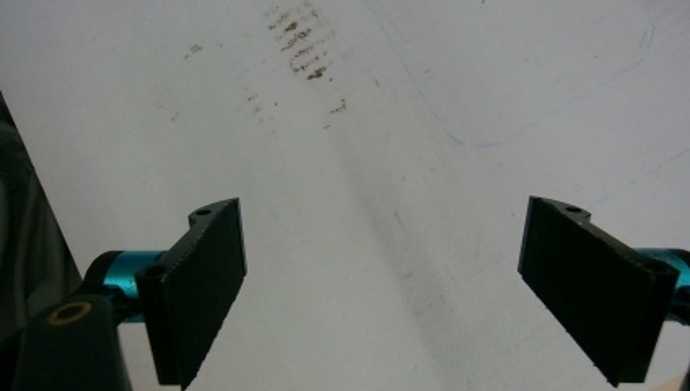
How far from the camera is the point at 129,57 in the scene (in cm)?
28.9

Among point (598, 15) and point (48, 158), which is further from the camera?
point (48, 158)

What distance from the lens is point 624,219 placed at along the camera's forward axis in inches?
9.75

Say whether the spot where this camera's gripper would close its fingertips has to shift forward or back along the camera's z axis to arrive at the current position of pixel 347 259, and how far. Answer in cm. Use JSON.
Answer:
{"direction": "forward", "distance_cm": 14.6}

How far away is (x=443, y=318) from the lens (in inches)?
9.81

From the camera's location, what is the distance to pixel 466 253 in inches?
9.95

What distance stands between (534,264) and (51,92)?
37.0cm

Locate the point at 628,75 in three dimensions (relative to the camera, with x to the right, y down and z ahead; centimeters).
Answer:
(21.0, -8.9, 25.8)

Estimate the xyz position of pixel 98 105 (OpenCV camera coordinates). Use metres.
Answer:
(-0.201, -0.075, 0.287)

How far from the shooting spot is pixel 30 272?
0.30 meters

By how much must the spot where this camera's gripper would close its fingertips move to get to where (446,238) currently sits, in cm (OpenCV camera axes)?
(6.5, 2.2, 14.2)

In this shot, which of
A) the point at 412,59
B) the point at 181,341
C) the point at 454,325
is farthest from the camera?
the point at 412,59

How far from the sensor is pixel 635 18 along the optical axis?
0.858 feet

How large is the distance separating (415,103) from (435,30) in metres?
0.06

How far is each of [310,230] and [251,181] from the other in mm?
59

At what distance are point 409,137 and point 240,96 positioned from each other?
136mm

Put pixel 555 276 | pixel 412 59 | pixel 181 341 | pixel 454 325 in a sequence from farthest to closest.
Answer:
pixel 412 59
pixel 454 325
pixel 555 276
pixel 181 341

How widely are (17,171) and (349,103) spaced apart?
0.32 metres

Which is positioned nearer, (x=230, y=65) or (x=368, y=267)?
(x=368, y=267)

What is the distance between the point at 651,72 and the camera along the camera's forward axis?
0.26 meters

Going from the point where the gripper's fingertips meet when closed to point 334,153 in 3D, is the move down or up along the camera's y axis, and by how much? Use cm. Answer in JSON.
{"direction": "up", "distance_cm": 4.0}

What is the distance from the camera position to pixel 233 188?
0.27 meters

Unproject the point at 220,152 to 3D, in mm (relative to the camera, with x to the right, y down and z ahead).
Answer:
(-96, -34, 275)

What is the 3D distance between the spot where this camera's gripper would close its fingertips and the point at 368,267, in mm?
151

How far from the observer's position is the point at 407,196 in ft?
0.85

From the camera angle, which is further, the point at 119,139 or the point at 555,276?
the point at 119,139

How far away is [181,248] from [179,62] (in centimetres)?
26.3
